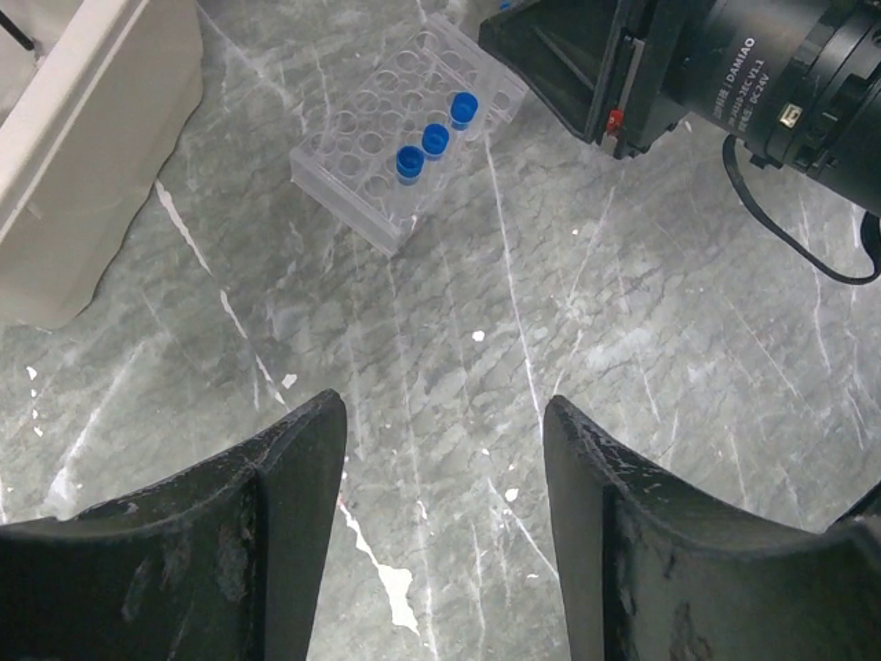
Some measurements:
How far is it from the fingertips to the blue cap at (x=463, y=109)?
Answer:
7.7 in
